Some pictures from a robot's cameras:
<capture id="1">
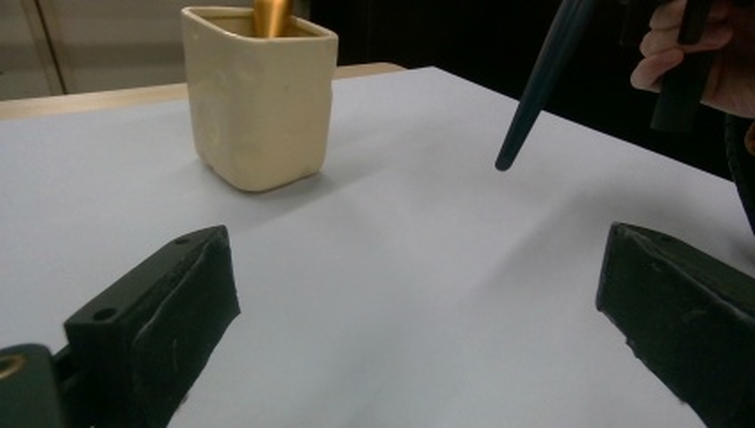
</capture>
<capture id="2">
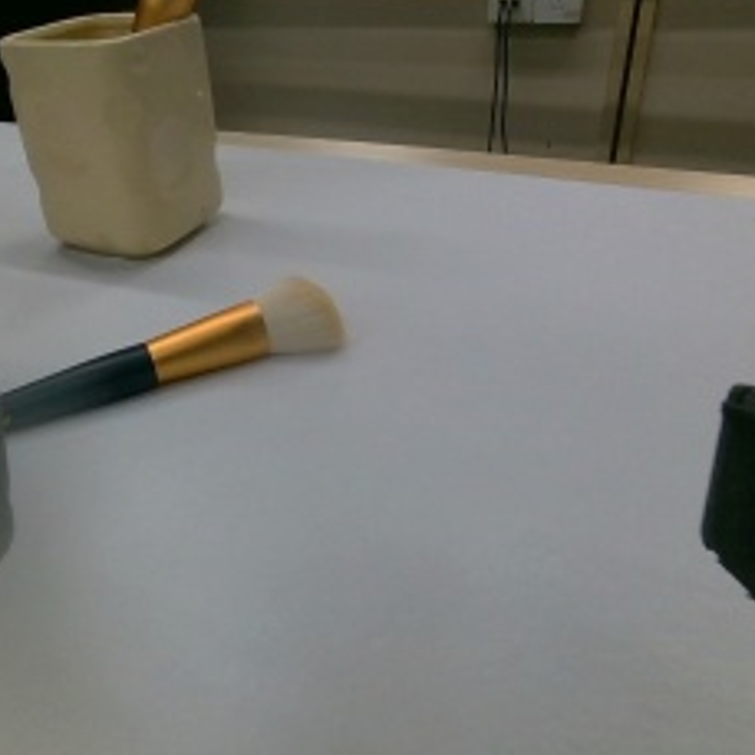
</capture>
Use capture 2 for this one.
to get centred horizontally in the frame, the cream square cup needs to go right.
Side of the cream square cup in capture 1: left.
